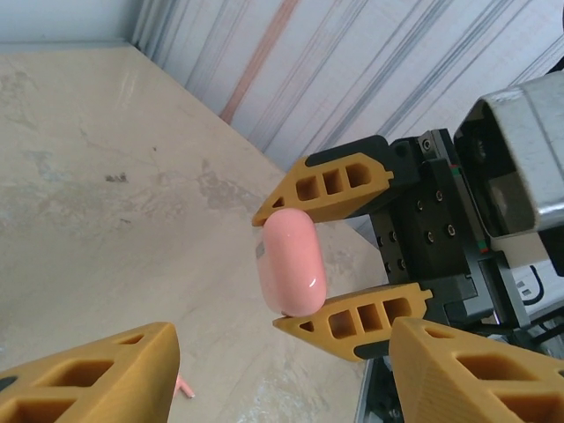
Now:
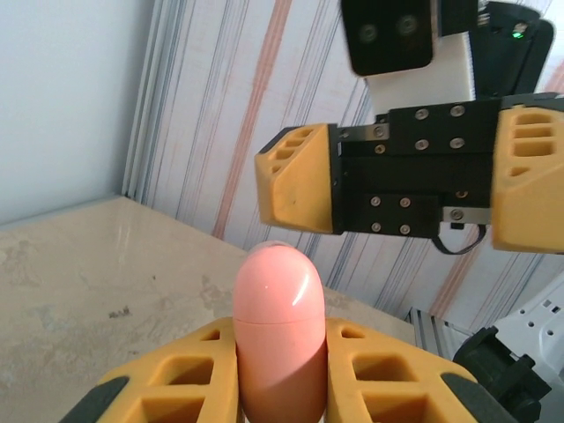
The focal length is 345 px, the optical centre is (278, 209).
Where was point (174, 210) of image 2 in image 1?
[185, 77]
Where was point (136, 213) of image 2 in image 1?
[143, 70]
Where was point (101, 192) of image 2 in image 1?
[110, 34]
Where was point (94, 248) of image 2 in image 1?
[97, 100]
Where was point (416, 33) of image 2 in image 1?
moved
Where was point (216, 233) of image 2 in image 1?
[224, 116]
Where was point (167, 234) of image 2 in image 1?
[175, 104]
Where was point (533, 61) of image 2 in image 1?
moved
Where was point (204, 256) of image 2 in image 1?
[209, 139]
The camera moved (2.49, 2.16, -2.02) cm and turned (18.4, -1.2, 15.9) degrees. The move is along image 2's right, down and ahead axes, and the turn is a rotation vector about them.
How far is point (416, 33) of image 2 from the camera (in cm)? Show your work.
Same point in image 1: it moved, so can't triangulate
Estimated depth ≈ 15.5 cm
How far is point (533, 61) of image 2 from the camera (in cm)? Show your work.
Same point in image 1: it moved, so can't triangulate
Estimated depth ≈ 22.6 cm
